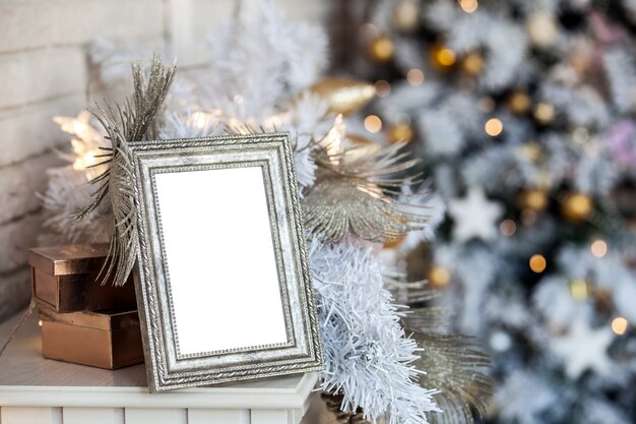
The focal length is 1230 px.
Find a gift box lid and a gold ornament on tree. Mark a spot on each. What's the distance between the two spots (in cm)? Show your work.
Gift box lid: pixel (94, 318), depth ≈ 105.4 cm
Gold ornament on tree: pixel (343, 94), depth ≈ 159.3 cm
Offset across the image ≈ 33.2 cm
Depth offset = 159.3 - 105.4 = 53.9 cm
Straight-line distance = √(offset across the image² + depth offset²) = √(33.2² + 53.9²) = 63.3 cm
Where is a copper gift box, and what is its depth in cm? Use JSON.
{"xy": [75, 280], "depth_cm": 106.1}
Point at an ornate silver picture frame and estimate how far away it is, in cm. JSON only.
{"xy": [221, 261], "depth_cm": 103.9}
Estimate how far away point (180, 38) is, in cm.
163.0
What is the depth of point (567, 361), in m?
1.995
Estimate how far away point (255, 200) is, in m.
1.062
